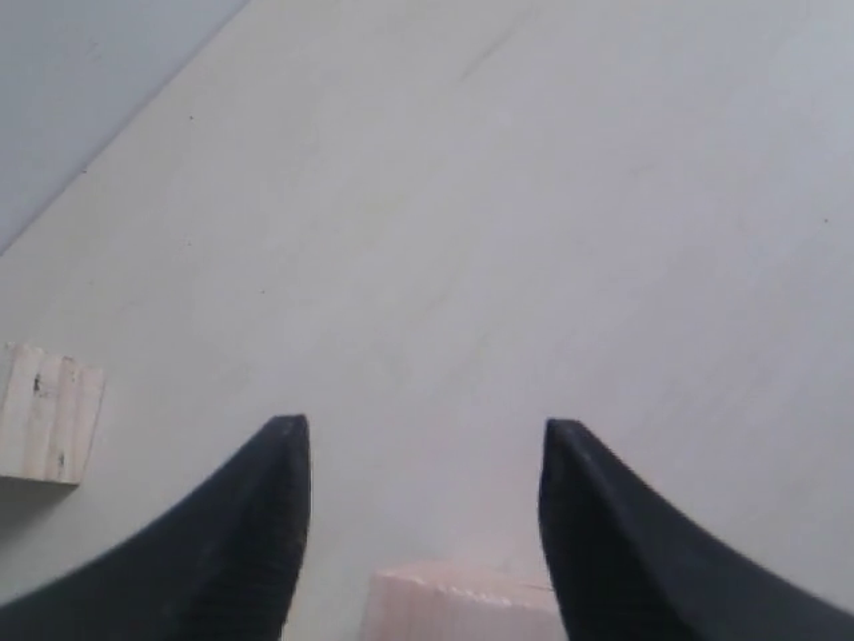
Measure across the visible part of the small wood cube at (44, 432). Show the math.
True span ≈ 4.9 cm
Edges: (40, 479), (53, 354)
Span in pixels = √((53 - 40)² + (479 - 354)²) = 126 px
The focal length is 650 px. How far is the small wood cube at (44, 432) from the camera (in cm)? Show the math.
Depth = focal length · true span / span in pixels = 650 · 4.9 / 126 = 25.3 cm
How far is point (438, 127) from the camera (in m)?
0.304
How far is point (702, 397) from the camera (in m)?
0.233
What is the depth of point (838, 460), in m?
0.216
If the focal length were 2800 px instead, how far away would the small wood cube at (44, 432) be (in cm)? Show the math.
Depth = focal length · true span / span in pixels = 2800 · 4.9 / 126 = 108.9 cm
